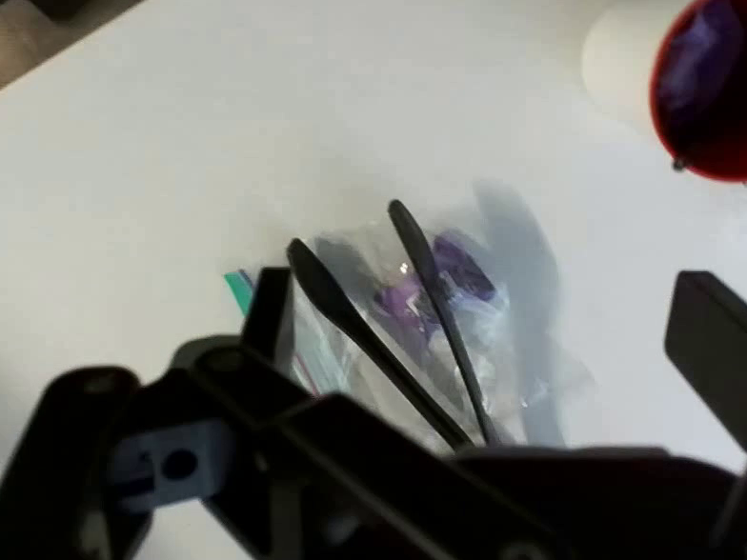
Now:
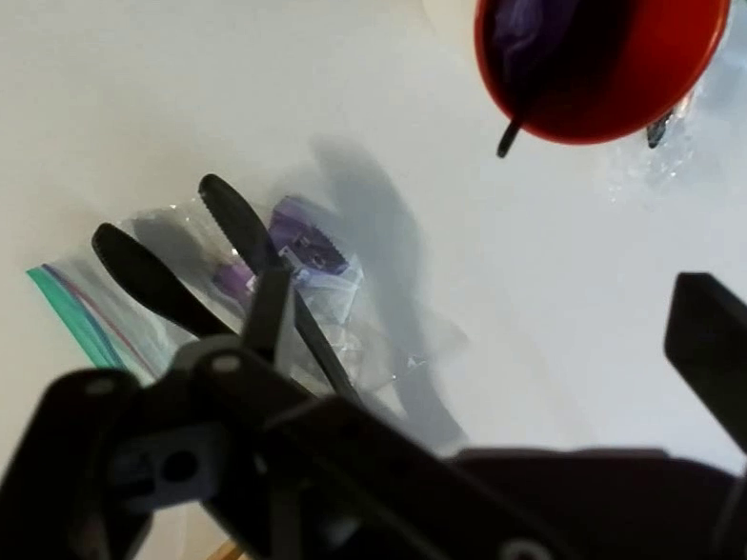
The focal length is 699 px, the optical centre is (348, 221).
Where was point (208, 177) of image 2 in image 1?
[394, 201]
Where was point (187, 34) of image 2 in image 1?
[385, 87]
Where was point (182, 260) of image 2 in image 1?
[351, 277]
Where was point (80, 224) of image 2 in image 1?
[276, 238]
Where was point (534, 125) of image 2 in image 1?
[691, 163]
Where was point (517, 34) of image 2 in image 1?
[676, 95]
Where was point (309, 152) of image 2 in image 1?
[472, 194]
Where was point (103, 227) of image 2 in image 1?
[294, 241]
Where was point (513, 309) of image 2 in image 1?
[639, 353]
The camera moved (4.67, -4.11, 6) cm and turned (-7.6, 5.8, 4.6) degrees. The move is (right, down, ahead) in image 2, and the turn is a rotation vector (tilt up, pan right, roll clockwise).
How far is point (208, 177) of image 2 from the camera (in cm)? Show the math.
In image 1: (394, 201)
Lens distortion: small
Corrected for the turn = (394, 201) rotated by (7.6, -5.8, -4.6) degrees = (318, 107)
Shift in x = 318 - 208 = 110 px
Pixels from centre = 318 - 348 = -30 px
Depth = (focal length * move right - pixels from centre * move ahead) / shift = (699 * 4.67 - (-30) * 6) / 110 = (3264.33 - (-180)) / 110 = 3444.33 / 110 = 31.3 cm
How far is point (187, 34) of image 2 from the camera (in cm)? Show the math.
In image 1: (385, 87)
Lens distortion: small
Corrected for the turn = (385, 87) rotated by (7.6, -5.8, -4.6) degrees = (299, -12)
Shift in x = 299 - 187 = 112 px
Pixels from centre = 299 - 348 = -49 px
Depth = (focal length * move right - pixels from centre * move ahead) / shift = (699 * 4.67 - (-49) * 6) / 112 = (3264.33 - (-294)) / 112 = 3558.33 / 112 = 31.8 cm
